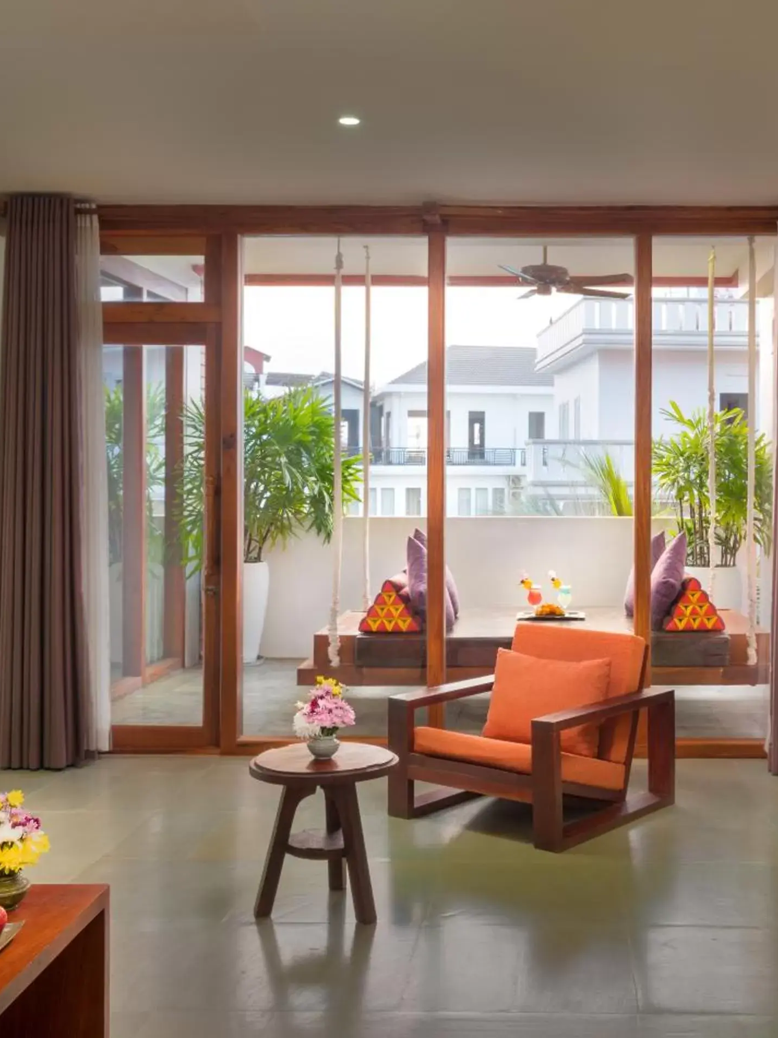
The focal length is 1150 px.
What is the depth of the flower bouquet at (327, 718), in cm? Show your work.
Edges: (339, 681), (297, 736)
True size ≈ 22.2 cm
Apparent size = sqrt((339 - 297)^2 + (736 - 681)^2) = 69 px
Depth = focal length * true size / apparent size = 1150 * 22.2 / 69 = 370.0 cm
